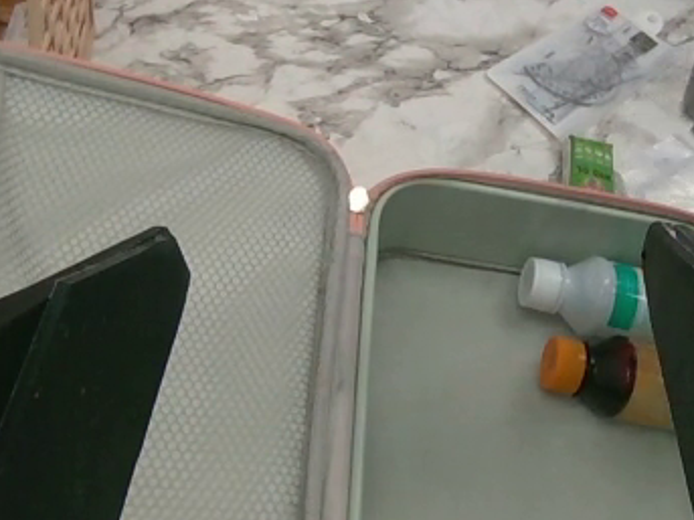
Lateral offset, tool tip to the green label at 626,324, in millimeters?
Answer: Right 106 millimeters.
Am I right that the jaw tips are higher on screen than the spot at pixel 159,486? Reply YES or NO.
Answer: YES.
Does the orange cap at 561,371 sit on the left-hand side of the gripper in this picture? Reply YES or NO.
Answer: NO.
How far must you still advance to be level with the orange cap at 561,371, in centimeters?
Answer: Around 9.3 centimeters.
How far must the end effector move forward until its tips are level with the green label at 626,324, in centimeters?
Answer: Around 12.3 centimeters.
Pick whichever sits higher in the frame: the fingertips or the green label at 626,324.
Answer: The fingertips.
